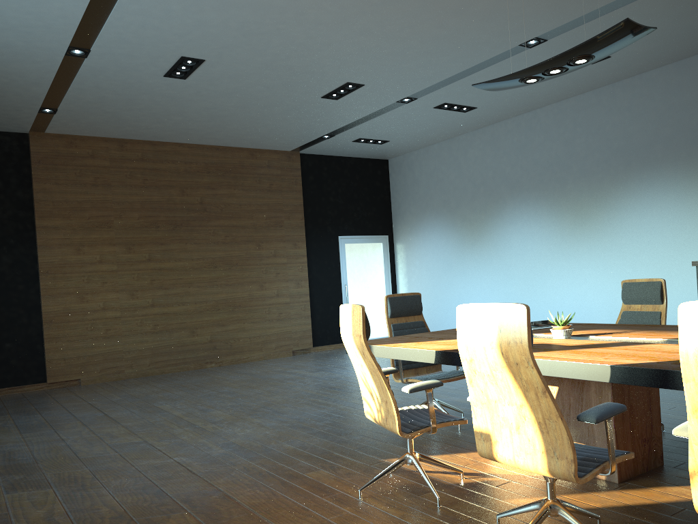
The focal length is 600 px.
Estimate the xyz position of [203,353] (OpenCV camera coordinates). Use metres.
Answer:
(-2.41, 1.05, 9.98)

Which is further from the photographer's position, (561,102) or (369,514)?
(561,102)

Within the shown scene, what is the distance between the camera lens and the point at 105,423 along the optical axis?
240 inches

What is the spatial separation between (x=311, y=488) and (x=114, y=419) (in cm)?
334

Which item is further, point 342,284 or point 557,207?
point 342,284

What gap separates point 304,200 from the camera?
36.9 feet

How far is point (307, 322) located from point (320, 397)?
444 centimetres

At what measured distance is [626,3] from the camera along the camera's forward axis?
5740mm

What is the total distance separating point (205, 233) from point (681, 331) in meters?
8.93

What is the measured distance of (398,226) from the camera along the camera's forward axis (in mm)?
12229

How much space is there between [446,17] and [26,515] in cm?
532

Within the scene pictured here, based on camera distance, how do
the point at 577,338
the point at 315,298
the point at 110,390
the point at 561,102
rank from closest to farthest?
the point at 577,338
the point at 110,390
the point at 561,102
the point at 315,298

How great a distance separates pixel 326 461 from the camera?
426 cm

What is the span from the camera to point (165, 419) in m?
6.06

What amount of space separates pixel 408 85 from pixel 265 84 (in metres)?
1.82

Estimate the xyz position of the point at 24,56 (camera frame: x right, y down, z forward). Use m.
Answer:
(-3.23, -2.33, 6.02)

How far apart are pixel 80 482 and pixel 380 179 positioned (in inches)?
361

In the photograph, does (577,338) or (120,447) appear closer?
(577,338)

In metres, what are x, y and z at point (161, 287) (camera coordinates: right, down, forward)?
(-2.99, -0.04, 9.62)

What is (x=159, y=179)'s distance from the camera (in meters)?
9.66

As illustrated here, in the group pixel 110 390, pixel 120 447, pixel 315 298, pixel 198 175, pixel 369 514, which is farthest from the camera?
pixel 315 298

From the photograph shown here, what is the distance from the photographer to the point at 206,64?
6.55m

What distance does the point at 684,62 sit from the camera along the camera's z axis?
742cm
